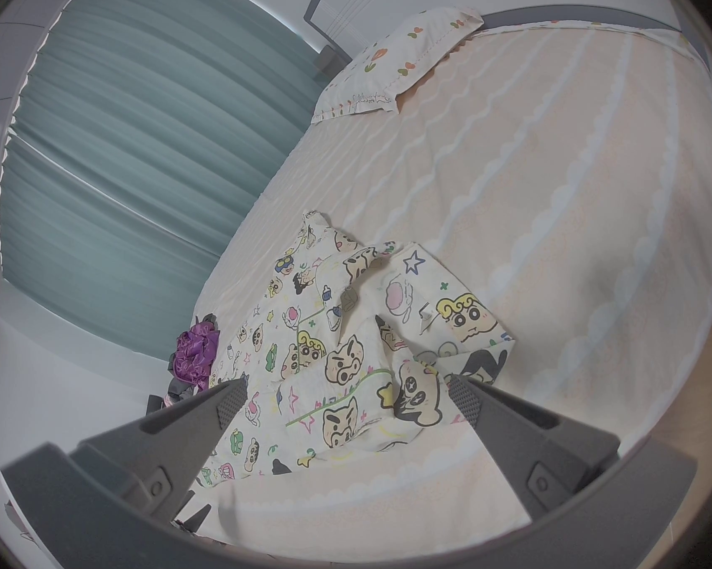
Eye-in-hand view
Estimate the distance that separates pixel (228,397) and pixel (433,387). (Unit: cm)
11.3

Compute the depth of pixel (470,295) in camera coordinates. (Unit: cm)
15.9

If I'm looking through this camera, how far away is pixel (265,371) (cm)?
33.1

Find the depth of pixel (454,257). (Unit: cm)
18.3

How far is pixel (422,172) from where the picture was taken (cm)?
25.0

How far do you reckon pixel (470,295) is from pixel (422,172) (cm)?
17.6

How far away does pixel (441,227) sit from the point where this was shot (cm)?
20.5

